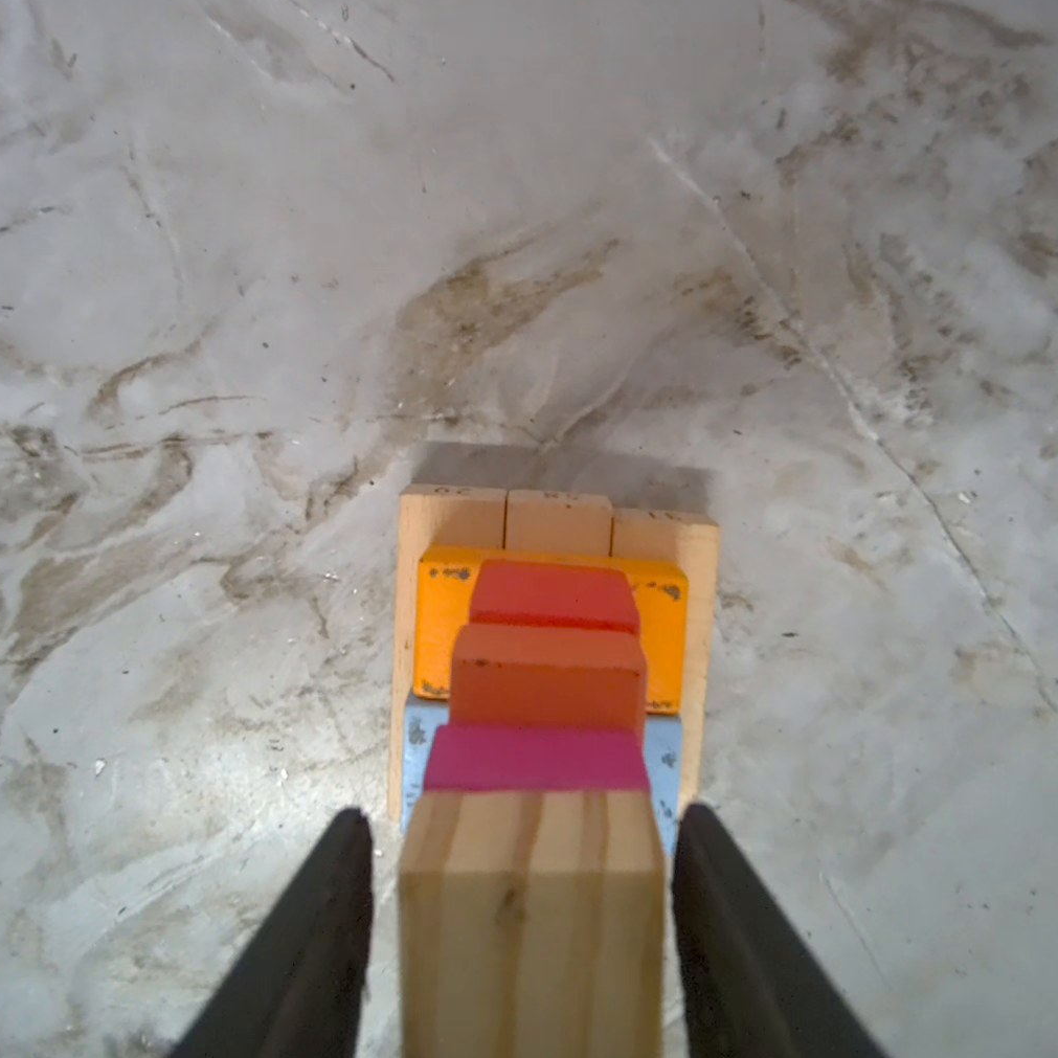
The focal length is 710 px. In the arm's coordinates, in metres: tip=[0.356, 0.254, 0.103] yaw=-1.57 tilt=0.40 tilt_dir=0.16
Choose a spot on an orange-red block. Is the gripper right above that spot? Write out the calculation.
Orange-red block: at (546, 685)
Spot straight below the gripper: (517, 846)
Error right in the image ≈ 0.004 m
Error up in the image ≈ 0.016 m
Image right, in the arm's axes = (cos(yaw), sin(yaw)) = (cos(-1.57), sin(-1.57)) = (0.001, -1.000)
Image up, in the arm's axes = (-sin(yaw), cos(yaw)) = (1.000, 0.001)
Move = error right * image right + error up * image up = 0.004 * (0.001, -1.000) + 0.016 * (1.000, 0.001) = (0.016, -0.004) m
New position = tip + move = (0.356, 0.254) + (0.016, -0.004) = (0.372, 0.250) m
Length of the move = sqrt(0.016^2 + (-0.004)^2) = 0.016 m
Lined up (within 0.02 m)? 0.016 < 0.02, so yes
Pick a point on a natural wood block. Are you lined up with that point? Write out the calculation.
Natural wood block: at (531, 918)
Spot straight below the gripper: (517, 846)
Error right in the image ≈ 0.003 m
Error up in the image ≈ 0.004 m
Image right, in the arm's axes = (cos(yaw), sin(yaw)) = (cos(-1.57), sin(-1.57)) = (0.001, -1.000)
Image up, in the arm's axes = (-sin(yaw), cos(yaw)) = (1.000, 0.001)
Move = error right * image right + error up * image up = 0.003 * (0.001, -1.000) + 0.004 * (1.000, 0.001) = (0.004, -0.003) m
New position = tip + move = (0.356, 0.254) + (0.004, -0.003) = (0.360, 0.251) m
Length of the move = sqrt(0.004^2 + (-0.003)^2) = 0.005 m
Lined up (within 0.02 m)? 0.005 < 0.02, so yes
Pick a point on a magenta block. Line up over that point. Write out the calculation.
Magenta block: at (536, 761)
Spot straight below the gripper: (517, 846)
Error right in the image ≈ 0.003 m
Error up in the image ≈ 0.010 m
Image right, in the arm's axes = (cos(yaw), sin(yaw)) = (cos(-1.57), sin(-1.57)) = (0.001, -1.000)
Image up, in the arm's axes = (-sin(yaw), cos(yaw)) = (1.000, 0.001)
Move = error right * image right + error up * image up = 0.003 * (0.001, -1.000) + 0.010 * (1.000, 0.001) = (0.010, -0.003) m
New position = tip + move = (0.356, 0.254) + (0.010, -0.003) = (0.366, 0.251) m
Length of the move = sqrt(0.010^2 + (-0.003)^2) = 0.010 m
Lined up before moving (within 0.02 m)? 0.010 < 0.02, so yes
